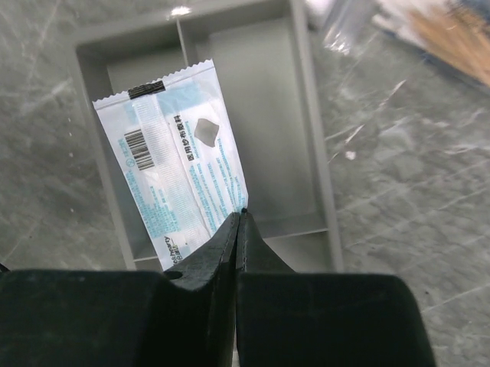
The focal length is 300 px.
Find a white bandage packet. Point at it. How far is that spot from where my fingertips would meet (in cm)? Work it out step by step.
Where the fingertips would meet: at (240, 219), depth ~ 14.9 cm
White bandage packet: at (167, 128), depth ~ 14.3 cm
Forward = object depth - fingertip depth = 14.3 - 14.9 = -0.6 cm
Right of the fingertips ~ -3.4 cm
Down from the fingertips ~ -4.4 cm
Straight-line distance = sqrt(forward**2 + right**2 + down**2) = sqrt((-0.6)**2 + (-3.4)**2 + (-4.4)**2) = 5.6 cm
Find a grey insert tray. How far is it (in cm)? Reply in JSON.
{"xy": [256, 41], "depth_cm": 20.4}
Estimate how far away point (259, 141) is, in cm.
21.7
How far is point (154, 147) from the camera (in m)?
0.14
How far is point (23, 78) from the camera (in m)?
0.22
